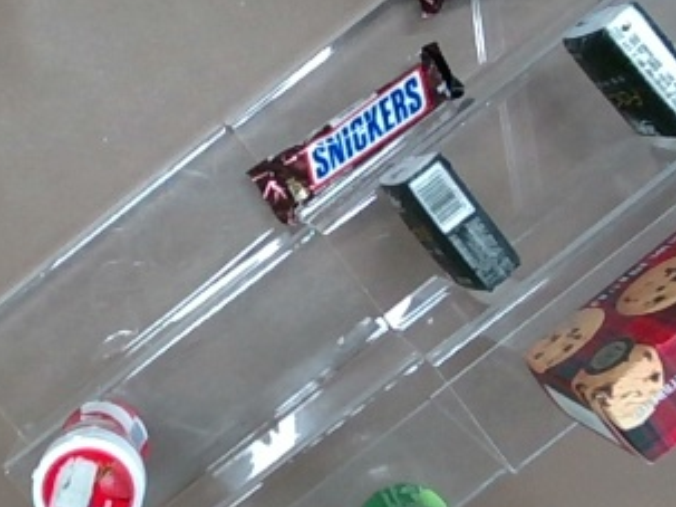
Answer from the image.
Query: Distance from pixel <641, 244> to pixel <402, 43>? Measure in centimetres.
Result: 19.2
Query: Find the depth of pixel <641, 244>. Measure in centimetres.
Result: 57.4
Query: What's the range from the camera to pixel <5, 483>? Measure in centimetres.
Result: 56.6
Query: In this picture, how far from the camera is pixel <596, 441>? Measure in centimetres.
Result: 61.8
Query: Estimate the distance from the camera to pixel <594, 182>. Measure in centimetres.
Result: 60.6
Query: Less than 100 centimetres from the camera: is that where pixel <543, 362> is? Answer yes or no.
Result: yes
